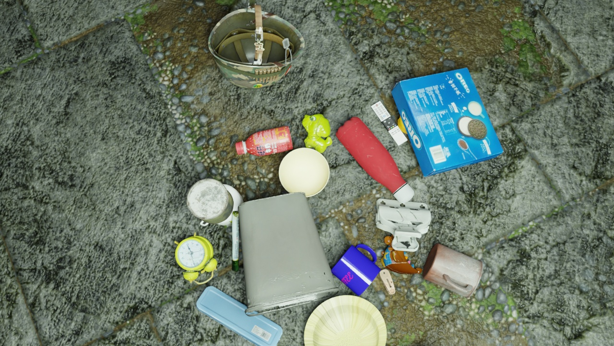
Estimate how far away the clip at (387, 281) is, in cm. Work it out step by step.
Endpoints: (382, 269), (393, 294)
True size ≈ 6.2 cm
Size in the image = √((393 − 382)² + (294 − 269)²) = 27 px
Focal length ≈ 440 px
Depth = focal length × true size / size in the image = 440 × 6.2 / 27 = 101.0 cm
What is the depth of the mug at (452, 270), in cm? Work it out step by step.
Endpoints: (426, 259), (479, 282)
True size ≈ 12.8 cm
Size in the image = √((479 − 426)² + (282 − 259)²) = 58 px
Depth = focal length × true size / size in the image = 440 × 12.8 / 58 = 97.1 cm
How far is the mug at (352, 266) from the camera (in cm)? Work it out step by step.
Endpoints: (373, 250), (343, 283)
True size ≈ 10.2 cm
Size in the image = √((373 − 343)² + (283 − 250)²) = 45 px
Depth = focal length × true size / size in the image = 440 × 10.2 / 45 = 99.7 cm
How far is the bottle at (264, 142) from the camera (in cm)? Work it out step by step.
Endpoints: (235, 149), (291, 137)
True size ≈ 14.0 cm
Size in the image = √((291 − 235)² + (149 − 137)²) = 57 px
Depth = focal length × true size / size in the image = 440 × 14.0 / 57 = 108.1 cm
